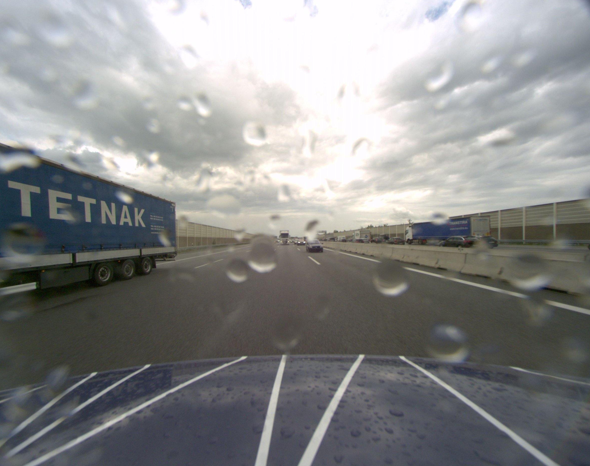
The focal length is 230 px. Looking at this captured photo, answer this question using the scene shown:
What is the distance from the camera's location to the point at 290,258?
19.1 metres

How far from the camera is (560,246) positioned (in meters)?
27.4

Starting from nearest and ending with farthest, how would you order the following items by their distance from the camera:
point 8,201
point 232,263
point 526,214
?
point 8,201 → point 232,263 → point 526,214

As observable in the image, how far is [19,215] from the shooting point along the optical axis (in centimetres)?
548

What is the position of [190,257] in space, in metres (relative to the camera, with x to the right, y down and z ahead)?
(-10.59, 2.53, 22.36)

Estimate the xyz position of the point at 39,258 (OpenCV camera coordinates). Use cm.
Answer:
(-698, 71, 588)

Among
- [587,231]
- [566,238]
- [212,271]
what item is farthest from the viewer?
[566,238]

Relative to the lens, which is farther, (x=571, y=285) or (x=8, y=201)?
(x=571, y=285)

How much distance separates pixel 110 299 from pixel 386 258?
1480cm

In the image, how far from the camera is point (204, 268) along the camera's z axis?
13350 mm

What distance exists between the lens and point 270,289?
7.54m

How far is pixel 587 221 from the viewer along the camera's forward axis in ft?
99.0

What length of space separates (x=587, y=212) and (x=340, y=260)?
3597cm

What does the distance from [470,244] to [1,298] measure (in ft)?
94.6

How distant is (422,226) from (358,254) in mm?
26748

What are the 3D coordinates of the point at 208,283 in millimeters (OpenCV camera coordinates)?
(-3461, 2001, 8791)

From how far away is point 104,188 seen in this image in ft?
27.2

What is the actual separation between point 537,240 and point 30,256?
4983 cm

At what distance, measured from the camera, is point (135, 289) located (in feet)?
25.8

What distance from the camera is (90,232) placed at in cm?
756

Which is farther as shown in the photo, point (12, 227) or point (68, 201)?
point (68, 201)

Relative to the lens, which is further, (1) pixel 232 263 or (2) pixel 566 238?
(2) pixel 566 238

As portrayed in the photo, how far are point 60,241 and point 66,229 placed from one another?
42cm
